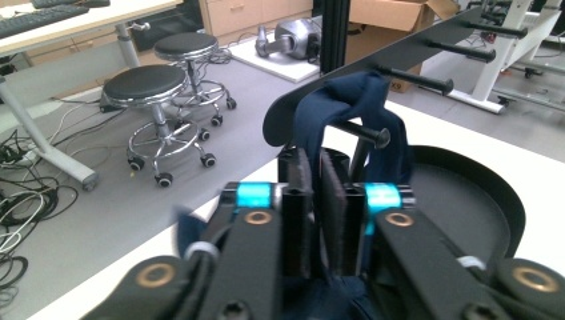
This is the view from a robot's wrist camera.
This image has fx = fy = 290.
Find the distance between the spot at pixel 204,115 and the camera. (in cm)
174.5cm

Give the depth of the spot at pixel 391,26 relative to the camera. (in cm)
157.4cm

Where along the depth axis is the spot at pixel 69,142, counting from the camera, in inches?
63.1in

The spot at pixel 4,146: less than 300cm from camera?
yes

